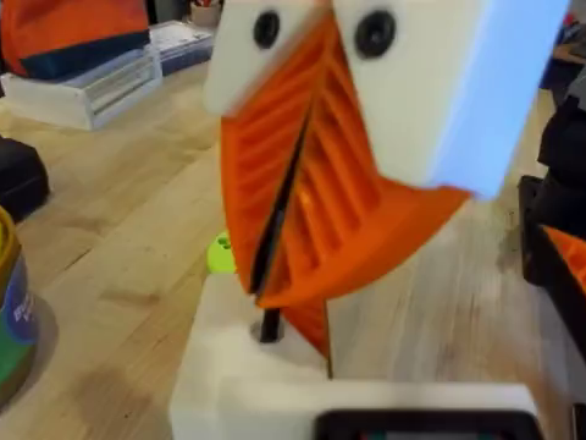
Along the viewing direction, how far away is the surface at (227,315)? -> 13.3 centimetres
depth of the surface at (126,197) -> 47.8 centimetres
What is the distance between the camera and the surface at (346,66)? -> 12.4 centimetres
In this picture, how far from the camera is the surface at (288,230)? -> 13.5 centimetres
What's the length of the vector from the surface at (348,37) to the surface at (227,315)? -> 8.4 centimetres
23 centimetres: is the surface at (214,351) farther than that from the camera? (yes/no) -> no
